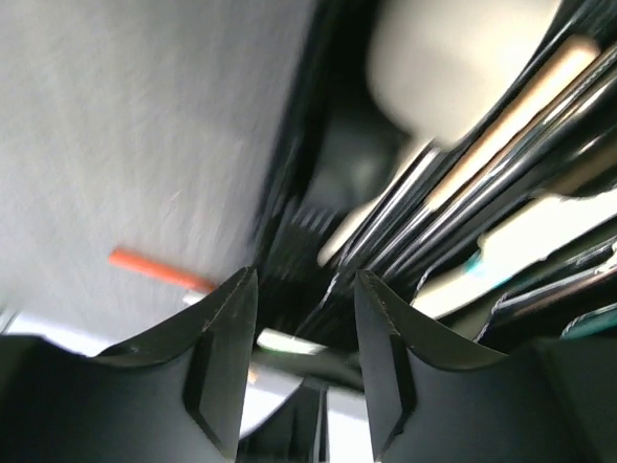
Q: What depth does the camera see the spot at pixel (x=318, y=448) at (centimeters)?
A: approximately 37.3 centimeters
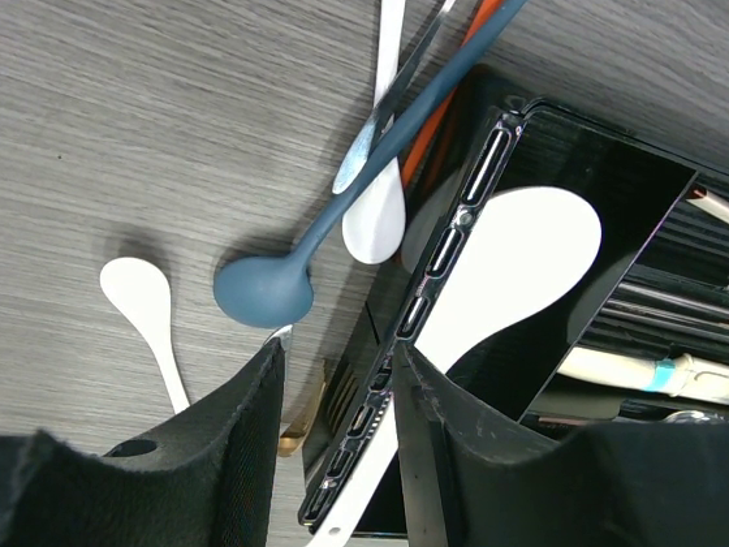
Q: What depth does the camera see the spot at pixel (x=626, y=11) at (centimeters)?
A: approximately 18.9 centimeters
